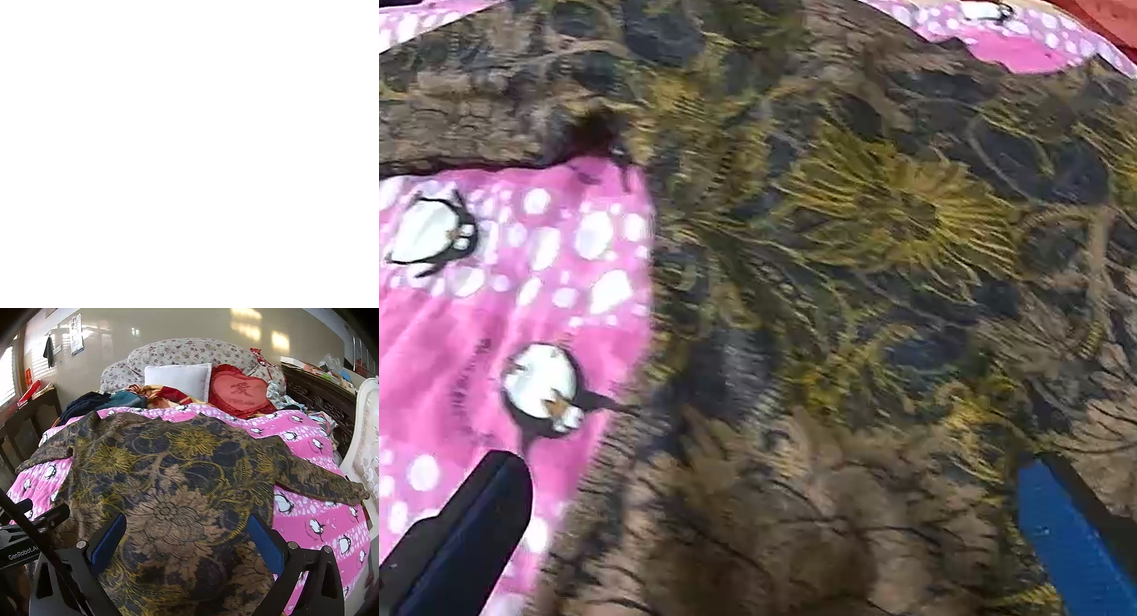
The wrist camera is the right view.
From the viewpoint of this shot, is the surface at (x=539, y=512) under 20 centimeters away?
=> yes
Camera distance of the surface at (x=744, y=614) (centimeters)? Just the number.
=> 13.7
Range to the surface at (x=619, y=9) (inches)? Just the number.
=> 10.6
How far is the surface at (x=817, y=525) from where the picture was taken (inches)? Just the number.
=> 6.1
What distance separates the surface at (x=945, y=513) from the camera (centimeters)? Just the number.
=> 16.6
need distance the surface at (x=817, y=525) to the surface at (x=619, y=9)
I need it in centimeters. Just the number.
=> 26.3
